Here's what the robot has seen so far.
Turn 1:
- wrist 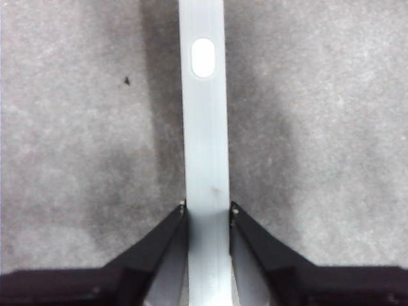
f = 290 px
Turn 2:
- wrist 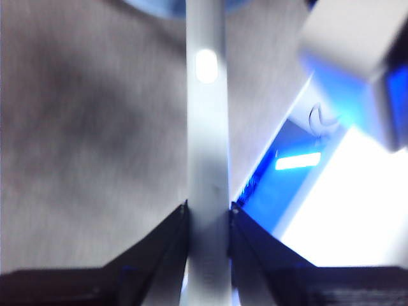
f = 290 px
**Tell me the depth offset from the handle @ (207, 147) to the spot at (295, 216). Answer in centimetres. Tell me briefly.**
13.3 cm.

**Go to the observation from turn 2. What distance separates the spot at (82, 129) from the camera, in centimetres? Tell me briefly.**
About 22.4 cm.

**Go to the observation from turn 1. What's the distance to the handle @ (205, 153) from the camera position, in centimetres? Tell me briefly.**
Estimated at 11.5 cm.

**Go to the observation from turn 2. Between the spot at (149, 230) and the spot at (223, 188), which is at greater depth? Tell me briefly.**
The farther one is the spot at (149, 230).

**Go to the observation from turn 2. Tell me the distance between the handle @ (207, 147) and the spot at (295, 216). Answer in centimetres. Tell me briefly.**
That's roughly 16.2 cm.

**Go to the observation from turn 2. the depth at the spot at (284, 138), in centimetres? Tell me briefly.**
It's 92.2 cm away.

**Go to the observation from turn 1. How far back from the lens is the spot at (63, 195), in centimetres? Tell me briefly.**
13.4 cm from the camera.

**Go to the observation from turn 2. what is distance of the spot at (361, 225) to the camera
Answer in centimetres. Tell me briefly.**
About 24.7 cm from the camera.

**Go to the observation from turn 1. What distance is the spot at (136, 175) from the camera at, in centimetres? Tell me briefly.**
The camera is 13.6 cm from the spot at (136, 175).

